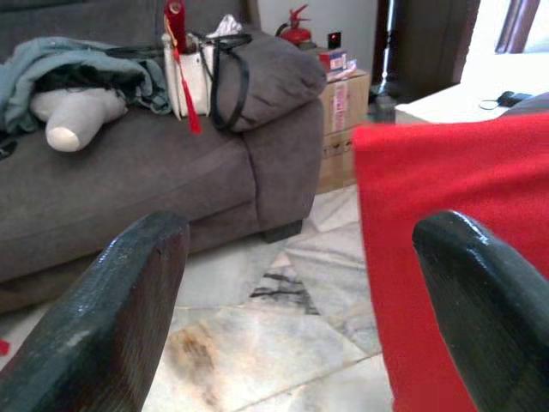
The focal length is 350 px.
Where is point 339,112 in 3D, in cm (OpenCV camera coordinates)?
(20.8, -31.1, 115.7)

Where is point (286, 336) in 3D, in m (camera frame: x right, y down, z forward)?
(0.027, 0.336, 0.894)

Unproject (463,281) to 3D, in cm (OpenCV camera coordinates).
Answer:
(4.1, 1.7, 7.6)

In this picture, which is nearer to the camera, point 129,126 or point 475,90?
point 129,126

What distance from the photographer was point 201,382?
2.691 ft

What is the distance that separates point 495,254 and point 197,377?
0.888 meters

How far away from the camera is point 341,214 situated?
1.230 metres

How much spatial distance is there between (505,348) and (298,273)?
3.277 ft

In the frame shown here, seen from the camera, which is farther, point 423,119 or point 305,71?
point 423,119

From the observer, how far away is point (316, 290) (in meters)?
0.996

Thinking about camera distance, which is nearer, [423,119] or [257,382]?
[257,382]

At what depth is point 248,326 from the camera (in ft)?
3.042

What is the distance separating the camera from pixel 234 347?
0.885 m

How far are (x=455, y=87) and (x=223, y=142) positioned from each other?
0.823 metres

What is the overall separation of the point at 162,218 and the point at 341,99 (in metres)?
1.129

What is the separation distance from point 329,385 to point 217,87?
2.519ft

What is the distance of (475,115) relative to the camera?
991 millimetres

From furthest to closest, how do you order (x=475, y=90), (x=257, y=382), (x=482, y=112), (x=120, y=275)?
1. (x=475, y=90)
2. (x=482, y=112)
3. (x=257, y=382)
4. (x=120, y=275)

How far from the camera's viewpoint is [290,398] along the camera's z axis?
2.546ft

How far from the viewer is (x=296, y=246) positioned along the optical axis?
113.0cm

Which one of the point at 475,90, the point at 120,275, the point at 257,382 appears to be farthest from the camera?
the point at 475,90

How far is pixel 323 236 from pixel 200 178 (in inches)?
19.15

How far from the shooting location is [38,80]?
0.853m
